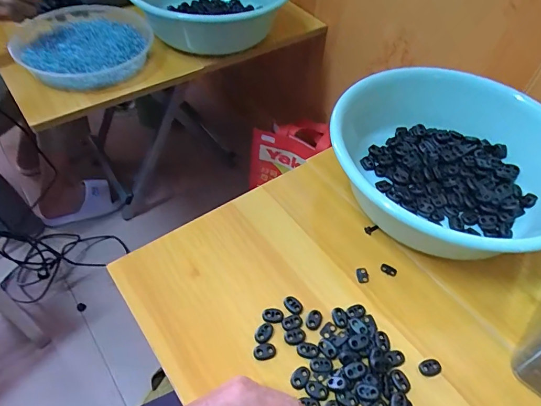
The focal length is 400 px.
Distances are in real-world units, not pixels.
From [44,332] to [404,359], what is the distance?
2.615ft

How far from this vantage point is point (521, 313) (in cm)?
44.3

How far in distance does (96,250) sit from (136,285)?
2.185 feet

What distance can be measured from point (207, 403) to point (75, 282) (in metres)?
0.759

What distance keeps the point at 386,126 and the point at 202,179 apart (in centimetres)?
64.1

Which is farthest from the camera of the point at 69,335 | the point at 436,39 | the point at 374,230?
the point at 436,39

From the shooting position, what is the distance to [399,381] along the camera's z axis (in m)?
0.386

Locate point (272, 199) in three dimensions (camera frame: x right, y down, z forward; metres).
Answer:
(0.002, -0.005, 0.537)

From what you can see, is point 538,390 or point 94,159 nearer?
point 538,390

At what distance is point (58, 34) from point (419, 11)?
781 millimetres

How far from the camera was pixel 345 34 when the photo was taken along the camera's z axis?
0.923m

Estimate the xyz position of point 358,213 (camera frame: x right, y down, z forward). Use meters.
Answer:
(0.113, 0.013, 0.516)

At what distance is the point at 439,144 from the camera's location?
0.572m

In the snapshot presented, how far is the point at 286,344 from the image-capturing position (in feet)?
1.340

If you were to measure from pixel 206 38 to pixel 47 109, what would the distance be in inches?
12.14

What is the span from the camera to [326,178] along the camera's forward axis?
21.72 inches

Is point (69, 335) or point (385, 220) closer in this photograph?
point (385, 220)

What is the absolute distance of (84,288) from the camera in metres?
0.945

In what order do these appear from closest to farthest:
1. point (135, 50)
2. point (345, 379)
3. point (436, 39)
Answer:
point (345, 379) → point (135, 50) → point (436, 39)

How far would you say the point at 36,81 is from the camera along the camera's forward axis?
65.3cm

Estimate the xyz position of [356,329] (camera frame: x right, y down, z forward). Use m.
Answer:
(0.088, 0.131, 0.414)

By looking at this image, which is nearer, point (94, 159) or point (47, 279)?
point (47, 279)

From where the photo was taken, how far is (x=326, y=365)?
0.394m
